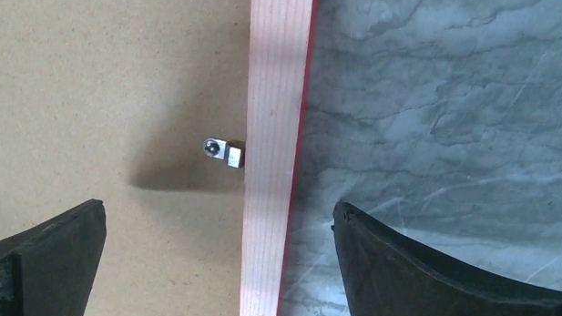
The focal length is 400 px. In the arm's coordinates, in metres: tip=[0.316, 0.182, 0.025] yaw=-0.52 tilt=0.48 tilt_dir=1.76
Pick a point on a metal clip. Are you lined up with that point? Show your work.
Metal clip: pixel (224, 152)
Where the gripper would land: (226, 195)
Offset right in the image ≈ -0.001 m
Offset up in the image ≈ 0.020 m
Image right, in the arm's axes = (cos(yaw), sin(yaw)) = (cos(-0.52), sin(-0.52)) = (0.868, -0.497)
Image up, in the arm's axes = (-sin(yaw), cos(yaw)) = (0.497, 0.868)
Move = offset right * image right + offset up * image up = -0.001 * (0.868, -0.497) + 0.020 * (0.497, 0.868) = (0.009, 0.018) m
New position = tip + move = (0.316, 0.182) + (0.009, 0.018) = (0.325, 0.200) m
Length of the move = sqrt(0.009^2 + 0.018^2) = 0.02012 m
Lined up (within 0.02 m)? 0.02012 >= 0.02, so no
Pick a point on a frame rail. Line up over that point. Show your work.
Frame rail: pixel (277, 127)
Where the gripper would land: (226, 195)
Offset right in the image ≈ 0.019 m
Offset up in the image ≈ 0.034 m
Image right, in the arm's axes = (cos(yaw), sin(yaw)) = (cos(-0.52), sin(-0.52)) = (0.868, -0.497)
Image up, in the arm's axes = (-sin(yaw), cos(yaw)) = (0.497, 0.868)
Move = offset right * image right + offset up * image up = 0.019 * (0.868, -0.497) + 0.034 * (0.497, 0.868) = (0.033, 0.020) m
New position = tip + move = (0.316, 0.182) + (0.033, 0.020) = (0.349, 0.202) m
Length of the move = sqrt(0.033^2 + 0.020^2) = 0.039 m
Lined up to begin with (within 0.02 m)? 0.039 >= 0.02, so no
